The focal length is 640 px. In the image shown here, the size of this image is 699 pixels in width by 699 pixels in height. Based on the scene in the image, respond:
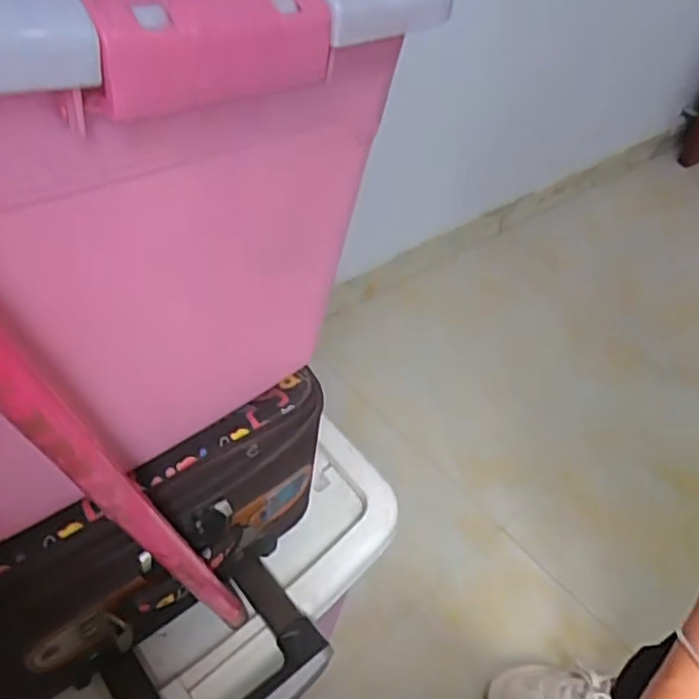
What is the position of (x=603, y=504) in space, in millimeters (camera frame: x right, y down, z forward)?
(463, 282, 1183)

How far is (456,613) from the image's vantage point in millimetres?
1032

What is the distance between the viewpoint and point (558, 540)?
1.14m

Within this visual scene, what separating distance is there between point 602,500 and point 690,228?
186.3 cm

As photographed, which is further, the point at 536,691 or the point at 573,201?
the point at 573,201

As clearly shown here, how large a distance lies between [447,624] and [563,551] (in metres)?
0.26

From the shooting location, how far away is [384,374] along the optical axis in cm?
152.5

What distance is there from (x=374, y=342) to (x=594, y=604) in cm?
74.8

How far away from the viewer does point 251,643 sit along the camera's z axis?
604mm

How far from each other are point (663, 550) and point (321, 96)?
1.07 metres

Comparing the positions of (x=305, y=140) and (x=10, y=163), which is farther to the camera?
(x=305, y=140)

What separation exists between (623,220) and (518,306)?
0.84 meters

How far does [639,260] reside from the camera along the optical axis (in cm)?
238.7

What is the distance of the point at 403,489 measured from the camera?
1.16 metres

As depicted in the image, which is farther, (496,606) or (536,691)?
(496,606)

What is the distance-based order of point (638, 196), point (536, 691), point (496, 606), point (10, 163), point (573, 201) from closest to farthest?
point (10, 163) < point (536, 691) < point (496, 606) < point (573, 201) < point (638, 196)

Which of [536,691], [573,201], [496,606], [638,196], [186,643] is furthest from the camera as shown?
[638,196]

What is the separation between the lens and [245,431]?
0.51m

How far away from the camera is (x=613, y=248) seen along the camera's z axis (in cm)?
236.5

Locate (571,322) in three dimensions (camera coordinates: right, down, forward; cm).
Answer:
(75.2, -9.4, 215.9)

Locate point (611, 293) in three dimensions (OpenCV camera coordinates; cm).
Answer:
(93.3, -20.0, 226.4)

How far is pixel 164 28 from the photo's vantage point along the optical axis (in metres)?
0.24
